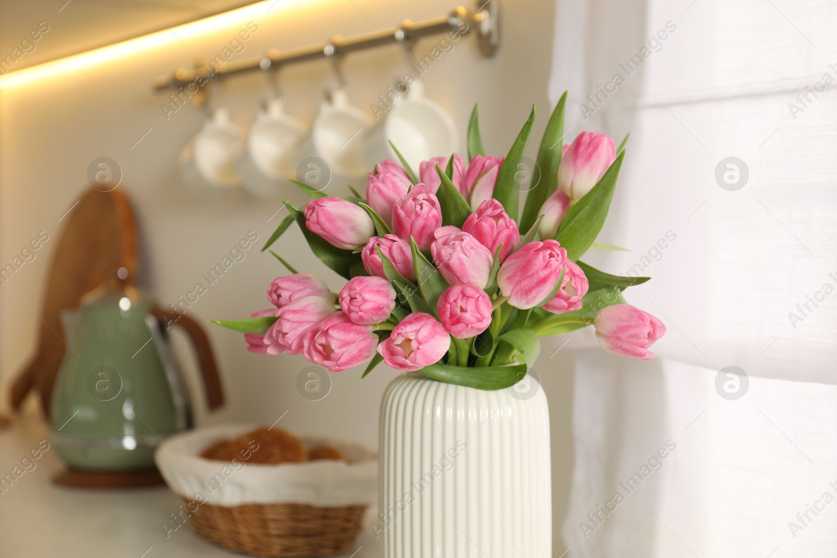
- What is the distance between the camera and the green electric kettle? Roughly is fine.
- 4 ft.
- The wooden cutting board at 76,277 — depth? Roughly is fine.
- 5 ft.
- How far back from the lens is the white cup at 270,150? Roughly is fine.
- 4 ft.
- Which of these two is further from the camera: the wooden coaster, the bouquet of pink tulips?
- The wooden coaster.
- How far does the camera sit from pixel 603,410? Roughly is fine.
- 3 ft.
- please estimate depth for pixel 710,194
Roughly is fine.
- 3 ft.
